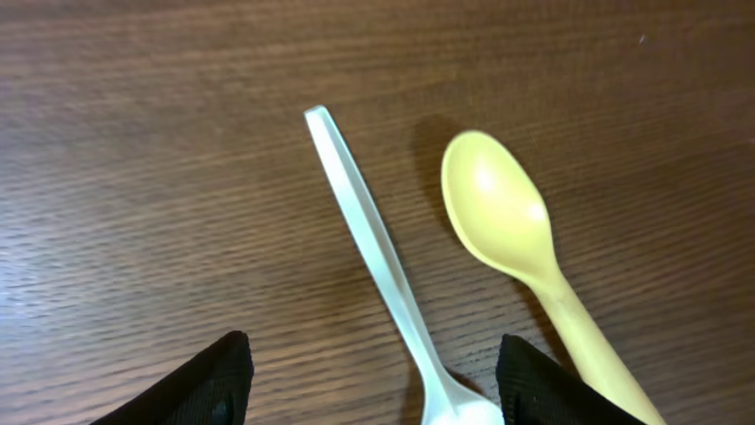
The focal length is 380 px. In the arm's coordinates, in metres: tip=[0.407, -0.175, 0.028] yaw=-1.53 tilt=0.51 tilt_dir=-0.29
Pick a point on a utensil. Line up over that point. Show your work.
Utensil: at (454, 406)
Spot straight below the gripper: (354, 317)
Gap right in the picture ≈ 0.034 m
Gap up in the picture ≈ -0.029 m
Picture right, in the arm's axes = (cos(yaw), sin(yaw)) = (cos(-1.53), sin(-1.53)) = (0.041, -0.999)
Picture up, in the arm's axes = (-sin(yaw), cos(yaw)) = (0.999, 0.041)
Move = gap right · picture right + gap up · picture up = 0.034 · (0.041, -0.999) + (-0.029) · (0.999, 0.041) = (-0.028, -0.035) m
Goal = tip + move = (0.407, -0.175) + (-0.028, -0.035) = (0.379, -0.210) m
Length of the move = √((-0.028)² + (-0.035)²) = 0.045 m
Lined up before the move (within 0.02 m)? 0.045 ≥ 0.02, so no
